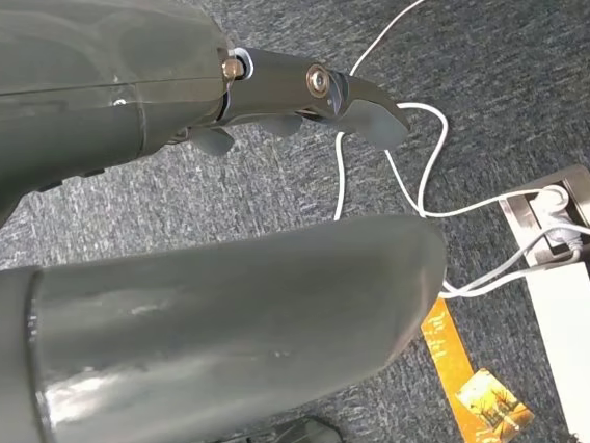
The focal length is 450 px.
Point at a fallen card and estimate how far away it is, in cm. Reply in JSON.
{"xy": [493, 407], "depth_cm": 56.8}
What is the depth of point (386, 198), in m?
0.644
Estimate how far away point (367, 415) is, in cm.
60.6
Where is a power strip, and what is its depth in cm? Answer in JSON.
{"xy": [558, 213], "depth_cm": 57.0}
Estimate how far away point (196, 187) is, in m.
0.725
